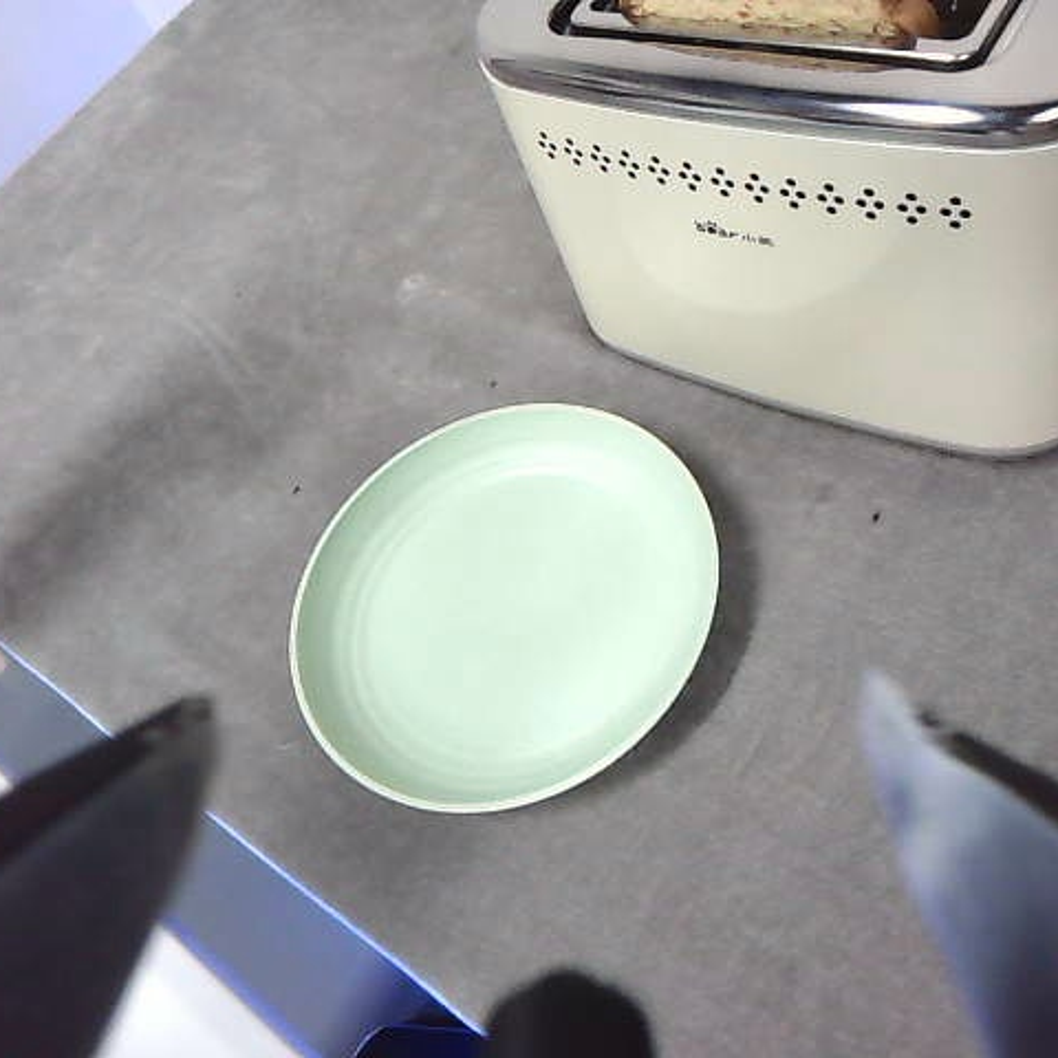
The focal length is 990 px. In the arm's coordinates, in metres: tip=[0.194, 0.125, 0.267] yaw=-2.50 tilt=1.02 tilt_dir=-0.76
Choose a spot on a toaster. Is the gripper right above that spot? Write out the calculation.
Toaster: pixel (909, 241)
Spot straight below the gripper: (750, 1039)
Gap right in the image ≈ 0.090 m
Gap up in the image ≈ 0.210 m
Image right, in the arm's axes = (cos(yaw), sin(yaw)) = (cos(-2.50), sin(-2.50)) = (-0.801, -0.598)
Image up, in the arm's axes = (-sin(yaw), cos(yaw)) = (0.598, -0.801)
Move = gap right · image right + gap up · image up = 0.090 · (-0.801, -0.598) + 0.210 · (0.598, -0.801) = (0.053, -0.222) m
Goal = tip + move = (0.194, 0.125) + (0.053, -0.222) = (0.247, -0.097) m
Length of the move = √(0.053² + (-0.222)²) = 0.228 m
Lined up (within 0.02 m)? 0.228 ≥ 0.02, so no
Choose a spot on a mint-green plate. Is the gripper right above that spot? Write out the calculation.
Mint-green plate: pixel (505, 600)
Spot straight below the gripper: (750, 1039)
Gap right in the image ≈ -0.089 m
Gap up in the image ≈ 0.180 m
Image right, in the arm's axes = (cos(yaw), sin(yaw)) = (cos(-2.50), sin(-2.50)) = (-0.801, -0.598)
Image up, in the arm's axes = (-sin(yaw), cos(yaw)) = (0.598, -0.801)
Move = gap right · image right + gap up · image up = -0.089 · (-0.801, -0.598) + 0.180 · (0.598, -0.801) = (0.179, -0.091) m
Goal = tip + move = (0.194, 0.125) + (0.179, -0.091) = (0.373, 0.034) m
Length of the move = √(0.179² + (-0.091)²) = 0.201 m
Lined up (within 0.02 m)? 0.201 ≥ 0.02, so no
